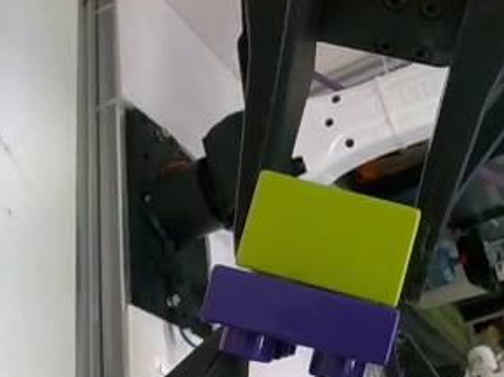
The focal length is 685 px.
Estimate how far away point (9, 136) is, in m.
0.470
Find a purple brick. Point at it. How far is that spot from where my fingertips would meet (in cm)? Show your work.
Where the fingertips would meet: pixel (300, 346), depth ≈ 14.9 cm
Purple brick: pixel (298, 322), depth ≈ 11.5 cm
Forward = object depth − fingertip depth = 11.5 − 14.9 = -3.4 cm
Right of the fingertips ≈ 0.1 cm
Down from the fingertips ≈ -0.8 cm
Total distance = √(forward² + right² + down²) = √((-3.4)² + 0.1² + (-0.8)²) = 3.5 cm
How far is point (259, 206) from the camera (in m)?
0.131
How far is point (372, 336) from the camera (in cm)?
11.6
